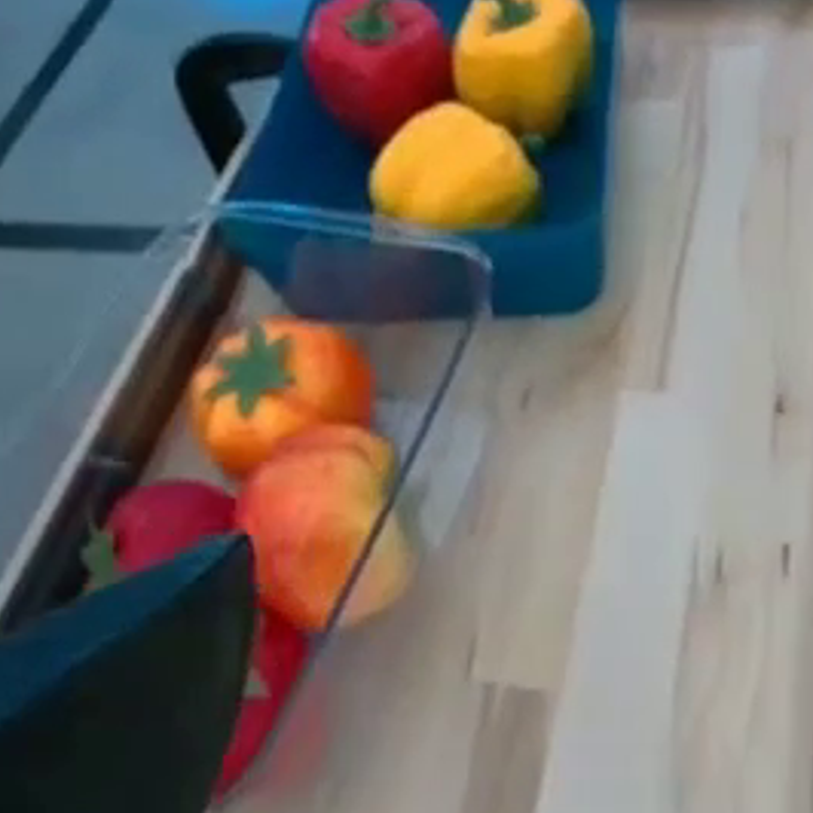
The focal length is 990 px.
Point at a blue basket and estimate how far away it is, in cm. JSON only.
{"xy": [310, 160], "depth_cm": 56.3}
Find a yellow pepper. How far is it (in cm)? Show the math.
Location: (527, 22)
Endpoints: (463, 18), (586, 80)
Apparent size = sqrt((586 - 463)**2 + (80 - 18)**2) = 138 px
Physical size ~ 7.4 cm
Distance = focal length * physical size / apparent size = 990 * 7.4 / 138 = 53.1 cm
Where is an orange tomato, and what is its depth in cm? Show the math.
Location: (282, 380)
Endpoints: (190, 425), (358, 352)
Apparent size = sqrt((358 - 190)**2 + (425 - 352)**2) = 183 px
Physical size ~ 7.9 cm
Distance = focal length * physical size / apparent size = 990 * 7.9 / 183 = 42.7 cm
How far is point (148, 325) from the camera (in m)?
0.516
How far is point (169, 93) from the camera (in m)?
2.149
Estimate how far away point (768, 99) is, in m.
0.572
